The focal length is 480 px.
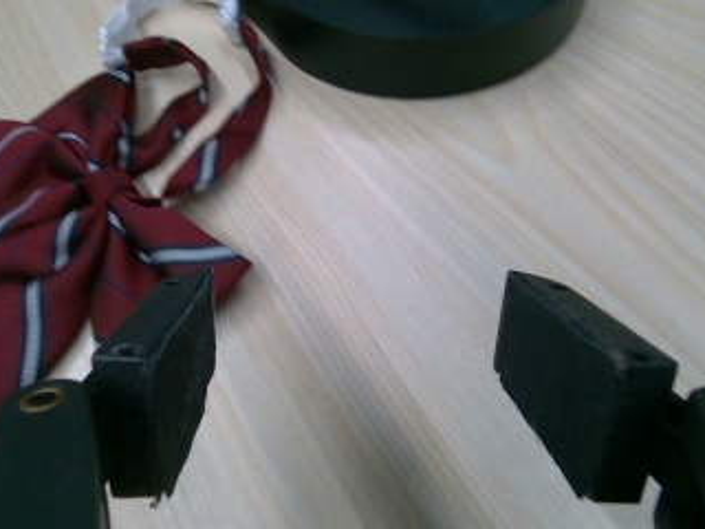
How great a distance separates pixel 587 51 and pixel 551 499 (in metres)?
0.178

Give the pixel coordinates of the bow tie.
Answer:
(51,247)

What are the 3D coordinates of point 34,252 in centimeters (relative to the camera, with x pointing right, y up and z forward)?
(-11.5, 0.4, 16.3)

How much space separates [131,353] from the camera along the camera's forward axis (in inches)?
2.50

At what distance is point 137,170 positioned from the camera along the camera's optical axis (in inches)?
7.30

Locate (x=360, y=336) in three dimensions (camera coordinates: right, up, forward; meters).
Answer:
(0.002, -0.023, 0.156)

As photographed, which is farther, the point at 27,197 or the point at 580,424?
the point at 27,197

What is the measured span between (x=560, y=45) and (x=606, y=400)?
19.1 cm

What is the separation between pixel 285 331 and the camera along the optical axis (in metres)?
0.156

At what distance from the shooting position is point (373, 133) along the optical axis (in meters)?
0.194

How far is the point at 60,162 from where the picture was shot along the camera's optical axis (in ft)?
0.581

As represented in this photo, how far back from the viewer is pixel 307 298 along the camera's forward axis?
0.529 feet

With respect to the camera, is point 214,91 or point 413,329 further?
point 214,91

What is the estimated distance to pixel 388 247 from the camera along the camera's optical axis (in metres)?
0.170

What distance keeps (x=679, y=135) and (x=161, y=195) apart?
0.197 m

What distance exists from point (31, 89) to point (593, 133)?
24.4 centimetres

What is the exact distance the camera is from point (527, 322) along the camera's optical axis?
91 mm
